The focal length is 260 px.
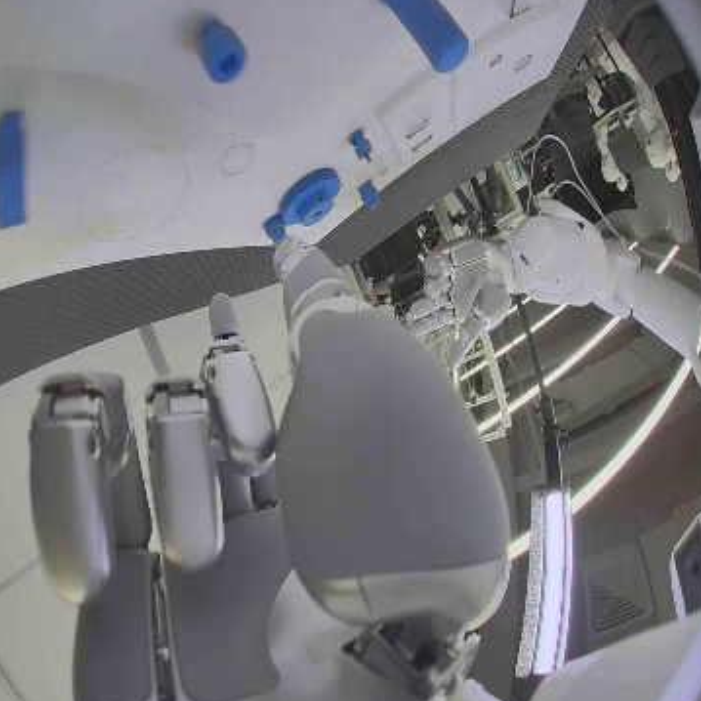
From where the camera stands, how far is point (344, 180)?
0.847 feet

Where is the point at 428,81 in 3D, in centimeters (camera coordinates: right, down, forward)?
(6.6, -15.8, 15.6)

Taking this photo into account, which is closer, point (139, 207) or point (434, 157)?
point (139, 207)

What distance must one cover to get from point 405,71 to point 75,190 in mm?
204

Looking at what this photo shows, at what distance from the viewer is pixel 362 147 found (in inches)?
7.37

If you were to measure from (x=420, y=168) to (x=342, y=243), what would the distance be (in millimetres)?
207

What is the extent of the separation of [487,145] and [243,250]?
0.458 m

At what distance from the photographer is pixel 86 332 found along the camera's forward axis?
0.168 meters

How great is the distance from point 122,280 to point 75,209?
98 millimetres

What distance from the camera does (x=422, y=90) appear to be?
0.533 feet

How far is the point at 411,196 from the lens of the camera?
18.84 inches

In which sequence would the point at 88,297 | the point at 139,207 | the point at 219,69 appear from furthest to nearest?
the point at 88,297, the point at 139,207, the point at 219,69

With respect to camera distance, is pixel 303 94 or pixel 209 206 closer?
pixel 303 94

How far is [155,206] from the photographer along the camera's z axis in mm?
119

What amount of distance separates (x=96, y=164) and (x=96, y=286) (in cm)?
10.9

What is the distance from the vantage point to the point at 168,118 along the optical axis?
3.13 inches

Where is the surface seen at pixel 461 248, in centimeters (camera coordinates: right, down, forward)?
(14.5, -10.2, 31.8)

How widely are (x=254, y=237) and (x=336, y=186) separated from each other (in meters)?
0.095

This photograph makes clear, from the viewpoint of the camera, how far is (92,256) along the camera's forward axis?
0.354ft

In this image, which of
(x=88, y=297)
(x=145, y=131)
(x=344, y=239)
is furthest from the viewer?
(x=344, y=239)

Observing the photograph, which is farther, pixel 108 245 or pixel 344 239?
pixel 344 239

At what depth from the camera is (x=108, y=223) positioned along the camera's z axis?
9.9 centimetres

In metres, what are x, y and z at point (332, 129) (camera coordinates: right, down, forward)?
(-0.008, -0.128, 0.167)
